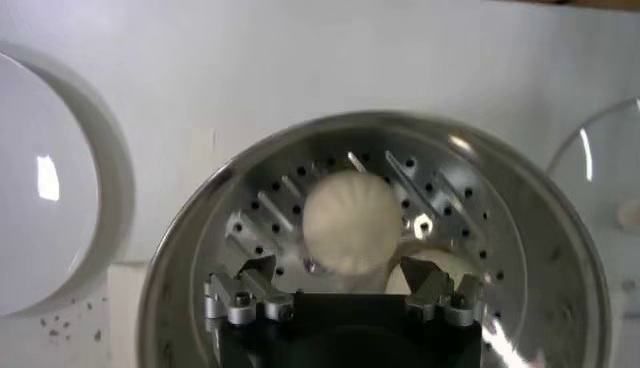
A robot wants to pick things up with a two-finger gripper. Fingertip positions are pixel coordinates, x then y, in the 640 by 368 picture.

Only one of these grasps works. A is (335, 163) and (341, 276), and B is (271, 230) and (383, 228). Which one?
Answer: A

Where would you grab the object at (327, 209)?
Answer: [[295, 244], [405, 196]]

